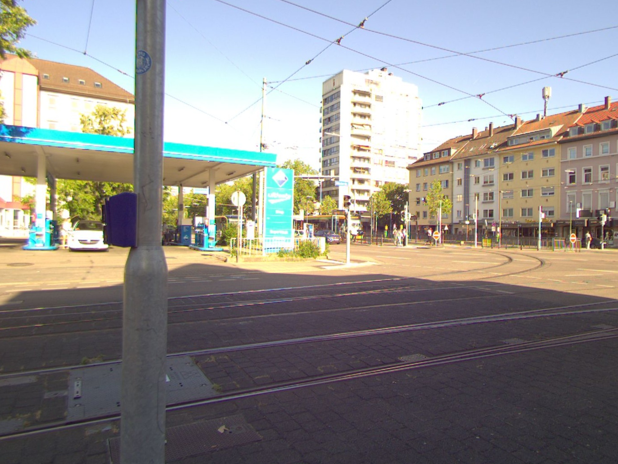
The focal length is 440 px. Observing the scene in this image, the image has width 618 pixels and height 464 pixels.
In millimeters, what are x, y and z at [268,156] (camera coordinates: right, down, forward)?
(-2178, -3944, 24236)

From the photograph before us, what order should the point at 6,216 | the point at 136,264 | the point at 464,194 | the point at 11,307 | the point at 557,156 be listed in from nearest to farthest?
the point at 11,307, the point at 136,264, the point at 6,216, the point at 557,156, the point at 464,194

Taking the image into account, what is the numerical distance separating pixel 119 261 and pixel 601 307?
607 inches

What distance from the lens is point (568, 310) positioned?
7266mm

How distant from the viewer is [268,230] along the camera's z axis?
1985 centimetres

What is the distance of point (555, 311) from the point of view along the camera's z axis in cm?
714

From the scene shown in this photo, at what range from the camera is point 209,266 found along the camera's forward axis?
1574cm

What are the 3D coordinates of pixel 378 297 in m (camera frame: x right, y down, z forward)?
(1.36, 1.22, 8.56)

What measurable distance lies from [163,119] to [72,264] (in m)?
15.6

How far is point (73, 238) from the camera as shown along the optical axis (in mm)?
21448

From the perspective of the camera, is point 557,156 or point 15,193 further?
point 557,156

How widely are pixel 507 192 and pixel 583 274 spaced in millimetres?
60819

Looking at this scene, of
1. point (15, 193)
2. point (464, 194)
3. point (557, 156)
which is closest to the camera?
point (15, 193)

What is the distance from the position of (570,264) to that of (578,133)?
166ft

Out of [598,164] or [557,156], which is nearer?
[598,164]

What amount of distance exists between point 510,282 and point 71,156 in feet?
73.9

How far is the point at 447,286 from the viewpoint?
1017 cm

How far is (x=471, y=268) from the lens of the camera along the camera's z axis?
14749mm

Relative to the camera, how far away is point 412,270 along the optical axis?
46.3 feet

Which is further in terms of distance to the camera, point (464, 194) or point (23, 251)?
point (464, 194)

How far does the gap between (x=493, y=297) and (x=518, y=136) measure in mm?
67616

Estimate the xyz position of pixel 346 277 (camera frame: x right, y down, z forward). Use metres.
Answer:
(1.04, 1.19, 12.08)

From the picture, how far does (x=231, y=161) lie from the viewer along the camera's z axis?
80.7 feet
